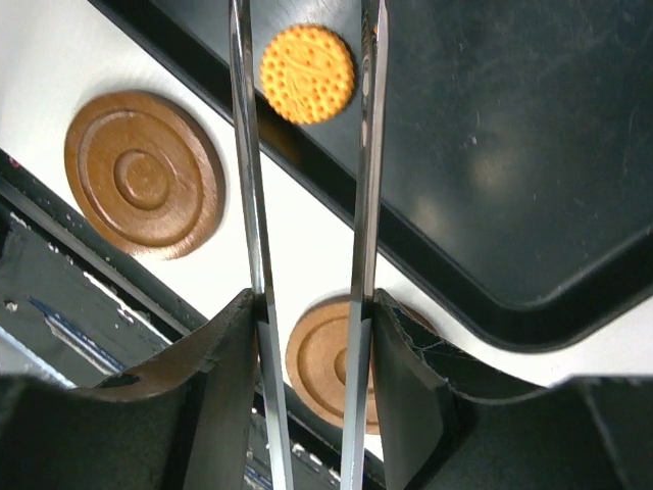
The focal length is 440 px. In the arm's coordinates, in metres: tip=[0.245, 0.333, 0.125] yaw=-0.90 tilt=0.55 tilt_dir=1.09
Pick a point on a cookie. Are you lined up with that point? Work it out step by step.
Cookie: at (307, 74)
Where the gripper would land: (358, 213)
Error right in the picture: about -0.029 m
Error up in the picture: about 0.069 m
Picture right, in the arm's axes = (cos(yaw), sin(yaw)) = (cos(-0.90), sin(-0.90)) = (0.622, -0.783)
Picture up, in the arm's axes = (-sin(yaw), cos(yaw)) = (0.783, 0.622)
Move = error right * picture right + error up * picture up = -0.029 * (0.622, -0.783) + 0.069 * (0.783, 0.622) = (0.036, 0.066) m
Target = tip + move = (0.245, 0.333) + (0.036, 0.066) = (0.281, 0.399) m
Distance to move = sqrt(0.036^2 + 0.066^2) = 0.075 m
Lined up (within 0.02 m)? 0.075 >= 0.02, so no
